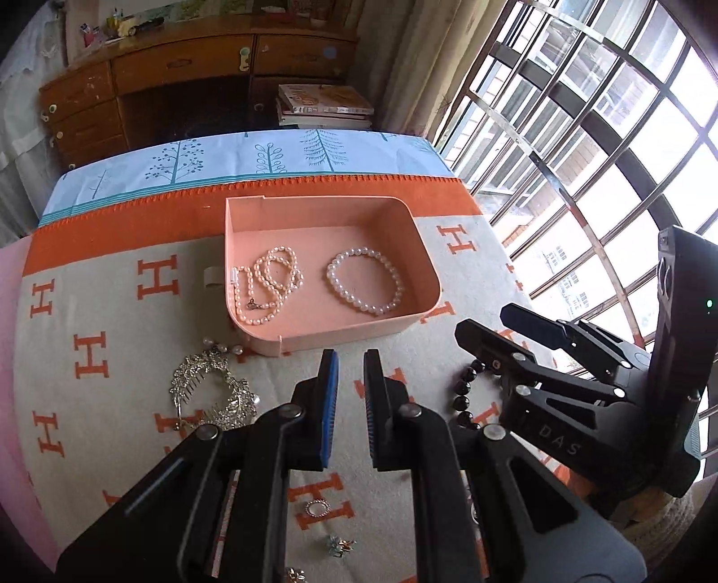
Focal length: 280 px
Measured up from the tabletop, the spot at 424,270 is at 3.6cm.
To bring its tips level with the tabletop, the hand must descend 10.1cm.
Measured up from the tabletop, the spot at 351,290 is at 0.0cm.
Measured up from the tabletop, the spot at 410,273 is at 1.9cm.
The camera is 22.8cm above the tabletop.
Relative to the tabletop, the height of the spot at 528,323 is 10.3cm.
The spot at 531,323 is 10.5cm above the tabletop.
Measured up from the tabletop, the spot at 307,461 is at 15.2cm.
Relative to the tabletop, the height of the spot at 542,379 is 14.3cm.
